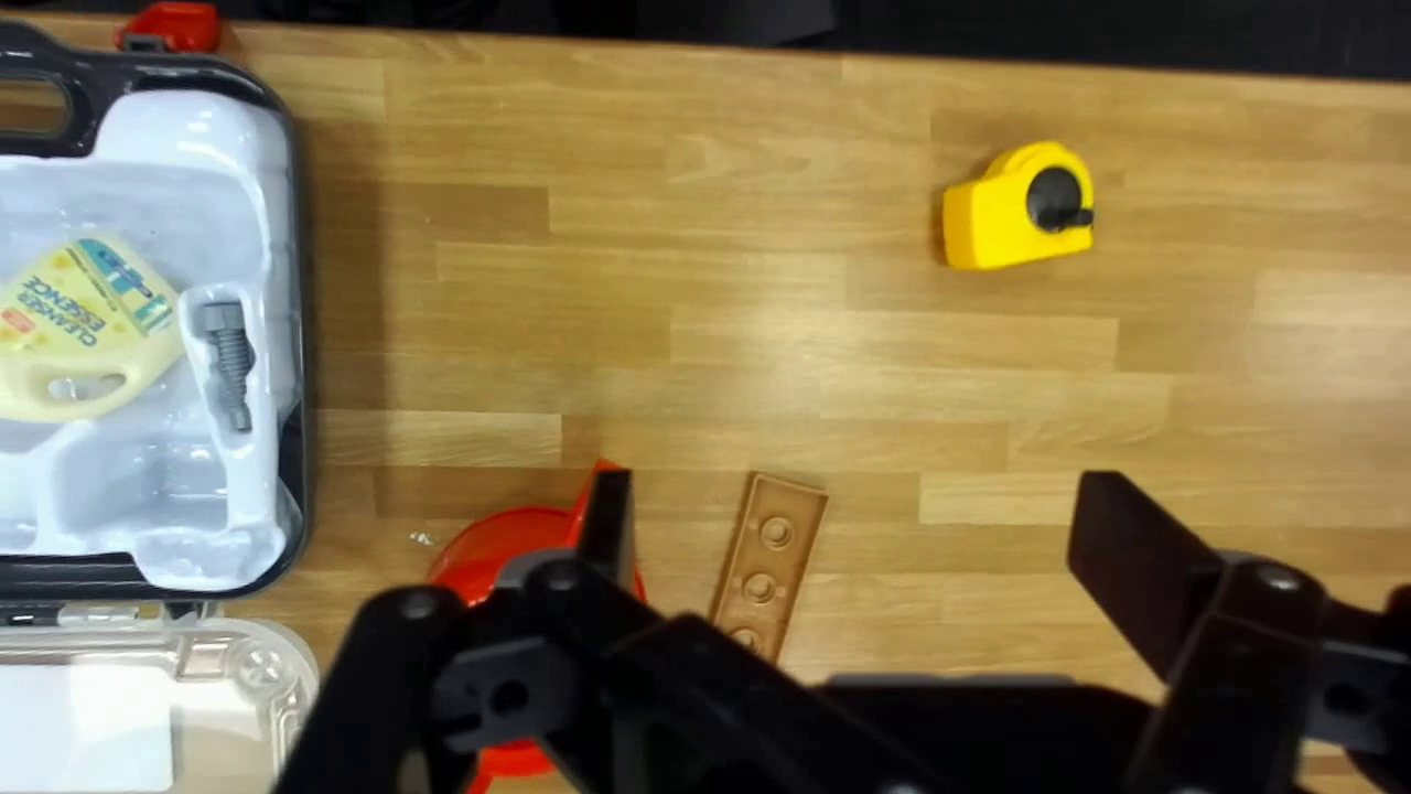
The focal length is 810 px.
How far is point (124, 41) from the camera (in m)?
0.35
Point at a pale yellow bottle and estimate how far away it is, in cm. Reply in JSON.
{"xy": [90, 332], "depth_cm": 32.7}
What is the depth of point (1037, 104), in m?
0.40
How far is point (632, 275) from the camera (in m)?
0.40
